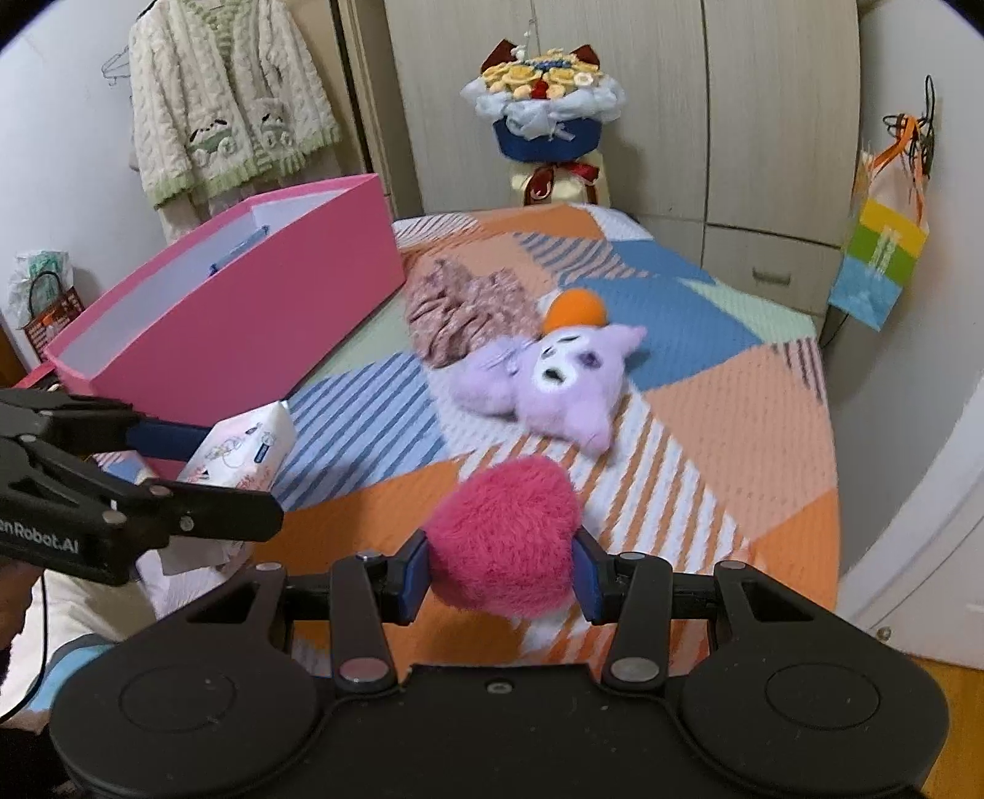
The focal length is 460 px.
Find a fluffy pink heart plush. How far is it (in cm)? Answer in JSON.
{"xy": [500, 536], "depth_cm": 12.8}
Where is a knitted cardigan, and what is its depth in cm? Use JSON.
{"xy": [230, 104], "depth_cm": 74.8}
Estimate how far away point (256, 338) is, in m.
0.273
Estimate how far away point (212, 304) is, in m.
0.232
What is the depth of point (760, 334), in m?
0.309
